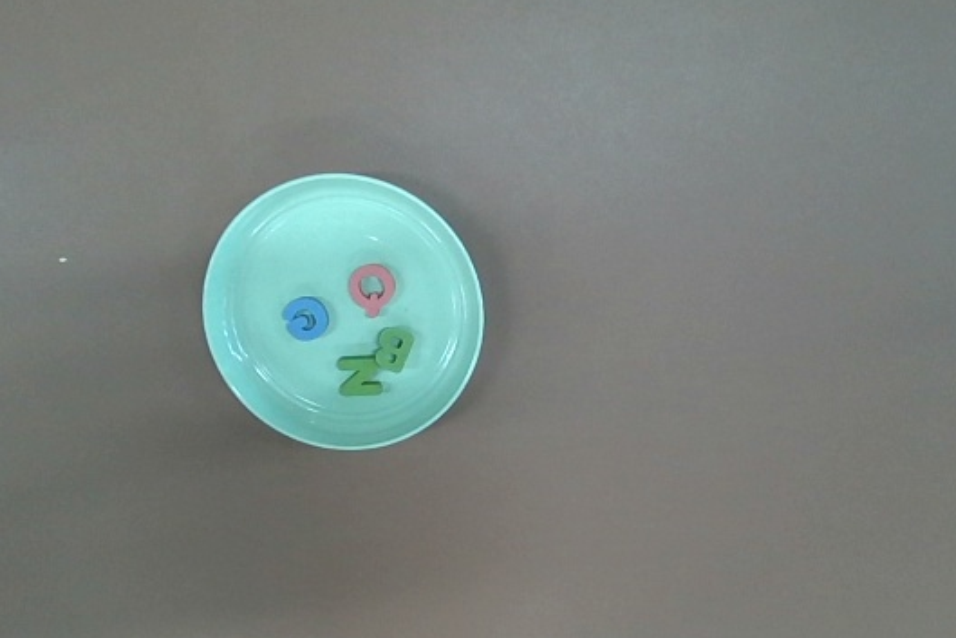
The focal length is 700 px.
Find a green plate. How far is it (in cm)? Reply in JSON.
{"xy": [346, 317], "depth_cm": 52.0}
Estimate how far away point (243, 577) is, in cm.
59.2
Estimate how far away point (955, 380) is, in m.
0.555
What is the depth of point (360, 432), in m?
0.536
